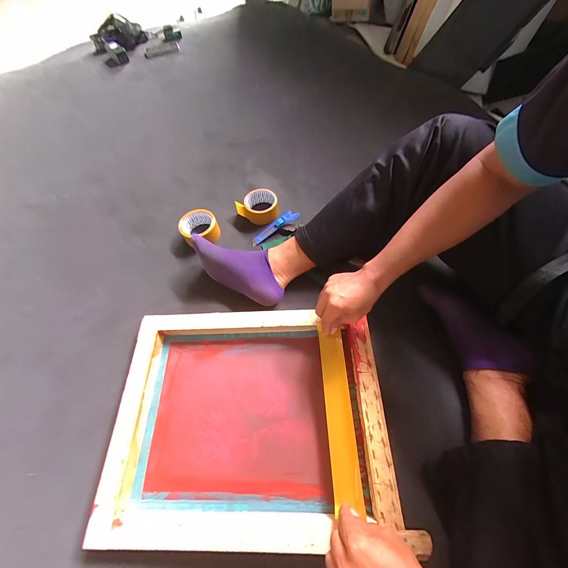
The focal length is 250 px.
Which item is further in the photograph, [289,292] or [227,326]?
[289,292]

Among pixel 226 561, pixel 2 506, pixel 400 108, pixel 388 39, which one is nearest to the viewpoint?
pixel 226 561

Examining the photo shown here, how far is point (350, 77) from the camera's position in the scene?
33.93 inches

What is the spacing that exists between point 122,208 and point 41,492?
657 millimetres

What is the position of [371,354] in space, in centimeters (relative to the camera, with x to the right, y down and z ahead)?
(16.5, 13.3, 47.7)

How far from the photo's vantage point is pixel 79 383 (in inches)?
20.16

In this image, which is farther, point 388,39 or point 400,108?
point 388,39

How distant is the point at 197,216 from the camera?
2.115 ft

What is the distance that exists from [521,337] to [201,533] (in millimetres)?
598

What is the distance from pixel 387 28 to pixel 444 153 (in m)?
1.238

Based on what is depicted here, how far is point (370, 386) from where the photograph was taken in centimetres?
45.3

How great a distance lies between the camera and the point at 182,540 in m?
0.374

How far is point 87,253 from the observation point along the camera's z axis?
2.085 ft

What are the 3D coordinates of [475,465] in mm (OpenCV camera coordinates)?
(298, 283, 392)

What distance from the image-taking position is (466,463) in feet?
1.306

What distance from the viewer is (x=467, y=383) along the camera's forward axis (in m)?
0.449

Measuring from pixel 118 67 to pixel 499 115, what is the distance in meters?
1.548

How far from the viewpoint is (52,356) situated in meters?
0.531

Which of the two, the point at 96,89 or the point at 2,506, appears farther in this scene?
the point at 96,89

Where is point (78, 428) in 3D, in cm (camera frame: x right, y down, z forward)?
(-39.6, 27.7, 48.4)

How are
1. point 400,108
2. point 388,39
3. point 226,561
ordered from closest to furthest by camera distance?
point 226,561
point 400,108
point 388,39

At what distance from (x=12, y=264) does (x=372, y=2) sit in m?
1.820

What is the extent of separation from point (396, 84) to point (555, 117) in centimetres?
90.9
